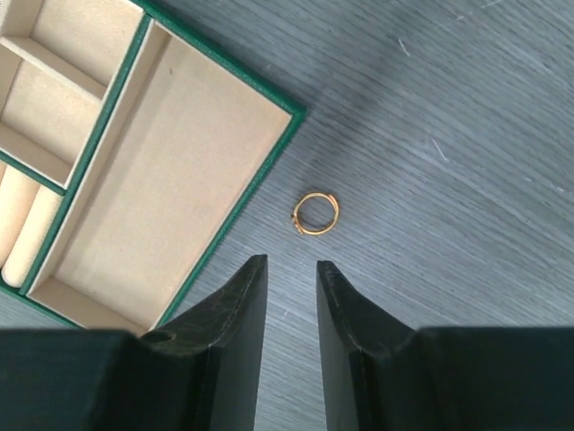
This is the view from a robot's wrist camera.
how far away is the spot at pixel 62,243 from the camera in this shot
19.3 centimetres
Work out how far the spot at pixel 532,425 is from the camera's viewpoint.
2.9 centimetres
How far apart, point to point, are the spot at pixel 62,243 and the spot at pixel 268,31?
14.0 centimetres
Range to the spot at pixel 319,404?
23.5 centimetres
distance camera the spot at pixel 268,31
16.2 centimetres
